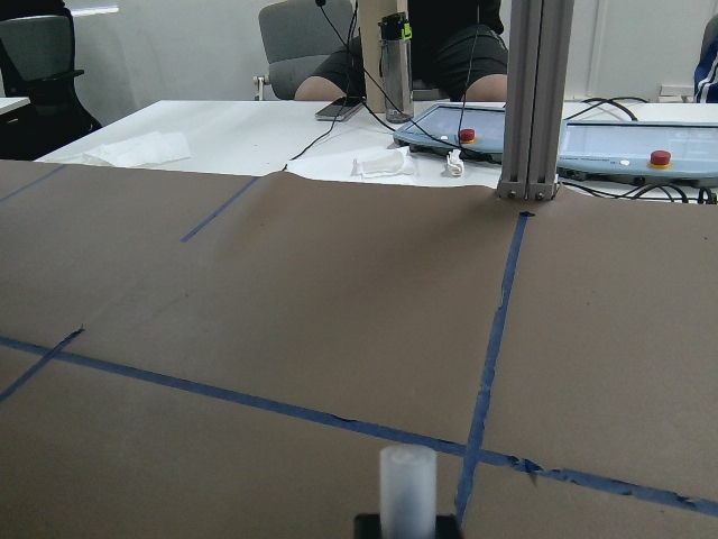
### Is it the case that point (143, 229) is closer to the camera than point (84, 480)? Reply YES or NO.
NO

### Now find how far point (583, 297) is from point (431, 89). Measure in mm.
1252mm

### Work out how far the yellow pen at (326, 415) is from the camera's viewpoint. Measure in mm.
I don't see any yellow pen in this image.

